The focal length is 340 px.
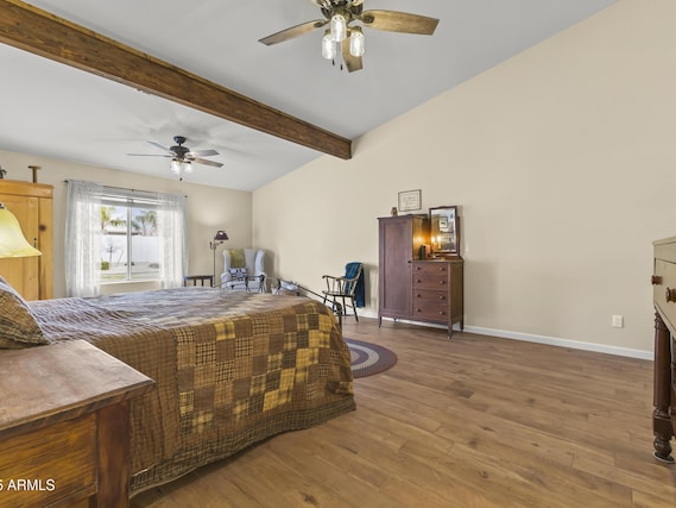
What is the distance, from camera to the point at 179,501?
1.47 meters

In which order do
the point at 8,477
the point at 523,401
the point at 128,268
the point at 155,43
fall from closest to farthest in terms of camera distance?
the point at 8,477
the point at 523,401
the point at 155,43
the point at 128,268

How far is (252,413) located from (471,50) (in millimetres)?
3999

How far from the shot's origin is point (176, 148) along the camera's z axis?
433 cm

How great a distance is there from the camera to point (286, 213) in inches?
261

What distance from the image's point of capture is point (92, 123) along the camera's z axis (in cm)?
410

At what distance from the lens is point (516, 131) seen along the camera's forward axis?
12.7 ft

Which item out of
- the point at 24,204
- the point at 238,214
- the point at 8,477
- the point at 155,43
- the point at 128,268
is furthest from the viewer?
the point at 238,214

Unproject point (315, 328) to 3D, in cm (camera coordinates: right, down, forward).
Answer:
(-14, 48, 215)

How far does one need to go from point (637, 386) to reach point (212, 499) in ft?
10.0

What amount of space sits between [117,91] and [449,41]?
11.2ft

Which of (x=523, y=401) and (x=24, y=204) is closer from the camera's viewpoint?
(x=523, y=401)

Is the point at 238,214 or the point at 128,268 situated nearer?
the point at 128,268

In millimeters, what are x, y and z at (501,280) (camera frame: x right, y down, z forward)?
(1994, 317, 4028)

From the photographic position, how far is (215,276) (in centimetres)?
679

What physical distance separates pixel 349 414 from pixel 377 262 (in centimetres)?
320

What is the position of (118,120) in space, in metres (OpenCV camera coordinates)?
(-2.58, -1.57, 4.08)

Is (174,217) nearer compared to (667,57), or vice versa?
(667,57)

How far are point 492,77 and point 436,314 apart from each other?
2954 mm

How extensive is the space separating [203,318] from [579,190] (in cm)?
381

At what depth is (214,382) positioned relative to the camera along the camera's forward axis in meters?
1.71

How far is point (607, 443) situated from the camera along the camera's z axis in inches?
71.3

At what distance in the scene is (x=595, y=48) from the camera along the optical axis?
3.37 metres
